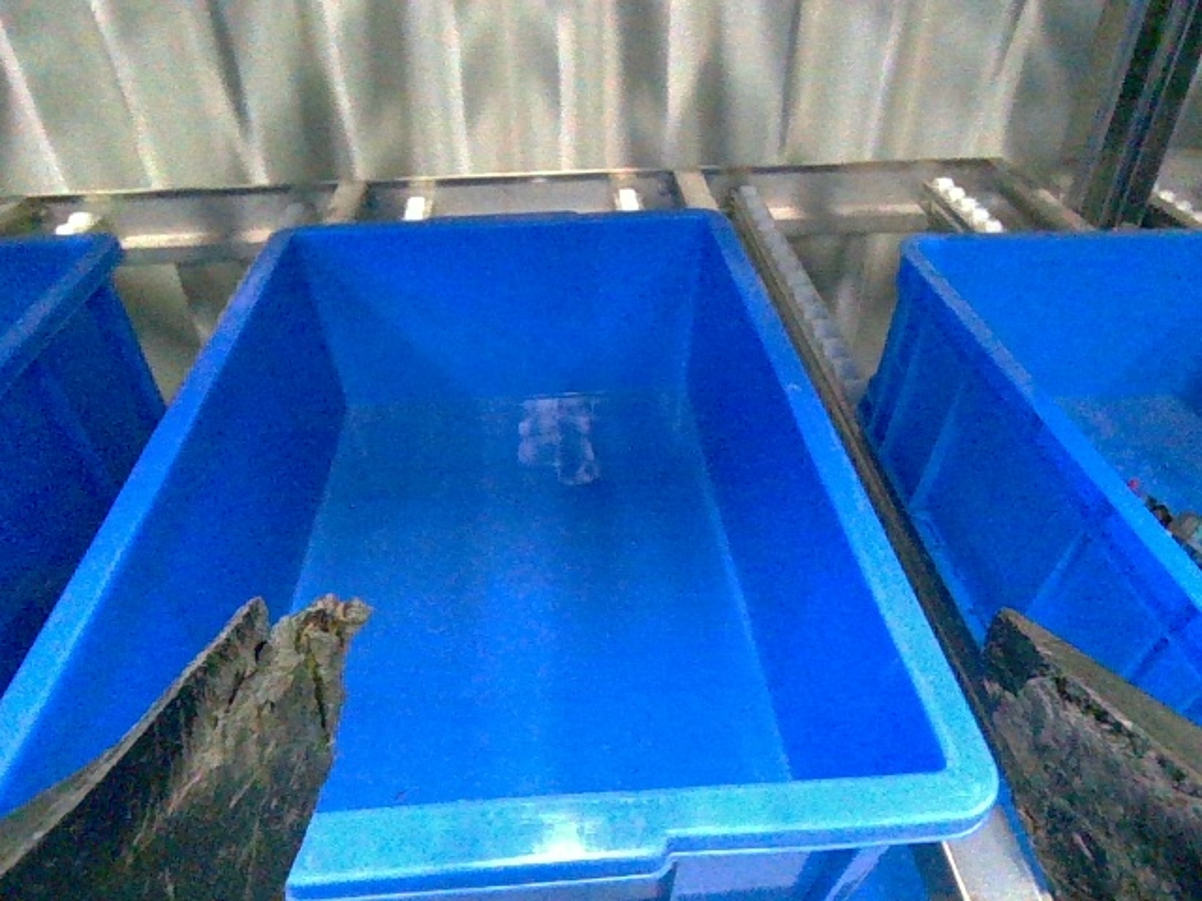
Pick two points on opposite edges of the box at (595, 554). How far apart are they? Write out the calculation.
True size ≈ 35.9 cm
Endpoints: (76, 576), (889, 542)
Apparent size = √((889 − 76)² + (576 − 542)²) = 814 px
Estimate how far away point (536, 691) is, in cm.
47.7
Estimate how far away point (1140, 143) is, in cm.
88.9
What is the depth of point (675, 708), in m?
0.466
